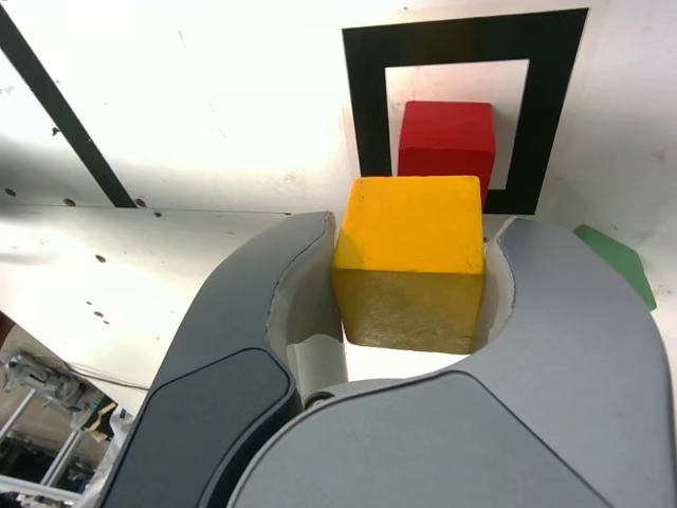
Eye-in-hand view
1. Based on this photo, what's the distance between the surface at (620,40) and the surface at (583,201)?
8.3 cm.
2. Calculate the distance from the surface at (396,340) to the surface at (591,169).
15.6 cm.
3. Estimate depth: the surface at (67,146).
26.9 cm.
